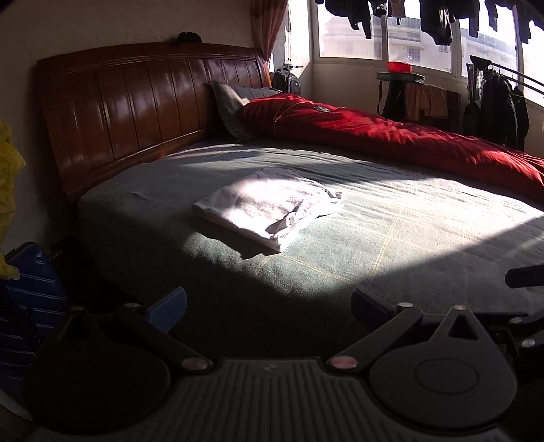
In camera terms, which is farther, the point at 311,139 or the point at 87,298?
the point at 311,139

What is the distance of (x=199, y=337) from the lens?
0.49 m

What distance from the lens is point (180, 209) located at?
547 mm

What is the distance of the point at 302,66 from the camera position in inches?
86.02

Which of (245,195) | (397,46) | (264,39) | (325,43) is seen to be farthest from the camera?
(325,43)

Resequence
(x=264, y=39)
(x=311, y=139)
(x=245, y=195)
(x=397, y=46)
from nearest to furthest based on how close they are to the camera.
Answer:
(x=245, y=195)
(x=311, y=139)
(x=264, y=39)
(x=397, y=46)

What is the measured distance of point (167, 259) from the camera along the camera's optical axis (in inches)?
18.18

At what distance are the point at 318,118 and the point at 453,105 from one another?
54.82 inches

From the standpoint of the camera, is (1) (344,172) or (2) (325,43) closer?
(1) (344,172)

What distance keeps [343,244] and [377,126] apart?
2.672ft

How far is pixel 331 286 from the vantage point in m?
0.35

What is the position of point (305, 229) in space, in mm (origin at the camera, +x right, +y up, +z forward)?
(66, 2, 466)

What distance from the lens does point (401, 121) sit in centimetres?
170.7

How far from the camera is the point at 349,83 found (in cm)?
224.1

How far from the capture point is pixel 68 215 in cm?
76.6

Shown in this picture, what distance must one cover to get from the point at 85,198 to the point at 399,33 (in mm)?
2896

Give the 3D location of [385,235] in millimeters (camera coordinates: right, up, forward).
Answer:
(220, -9, 447)

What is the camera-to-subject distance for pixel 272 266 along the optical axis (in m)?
0.39

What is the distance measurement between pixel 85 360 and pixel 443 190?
32.99 inches

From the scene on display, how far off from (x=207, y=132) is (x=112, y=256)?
0.87m

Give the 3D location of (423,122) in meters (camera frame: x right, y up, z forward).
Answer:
(1.211, 0.851, 1.602)

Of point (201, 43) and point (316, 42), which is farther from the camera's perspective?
point (316, 42)

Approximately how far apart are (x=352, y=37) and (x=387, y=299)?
2.80 metres
